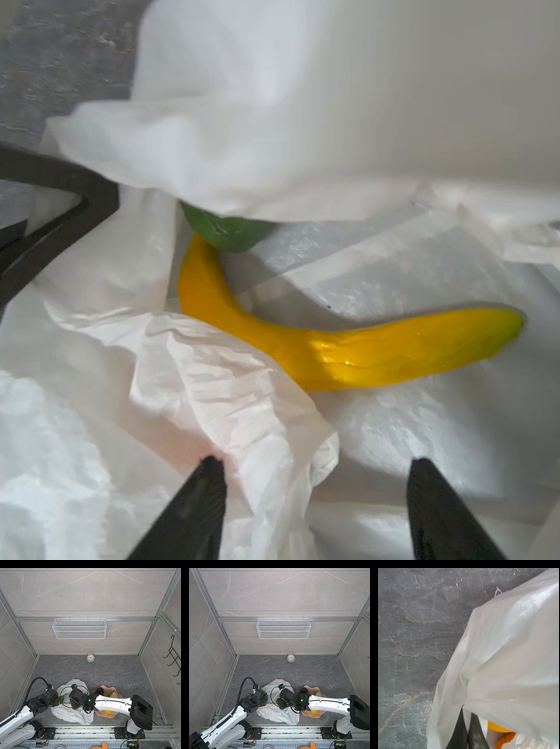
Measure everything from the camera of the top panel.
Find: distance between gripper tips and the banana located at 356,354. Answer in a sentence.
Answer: The distance from the fingertips to the banana located at 356,354 is 8.7cm.
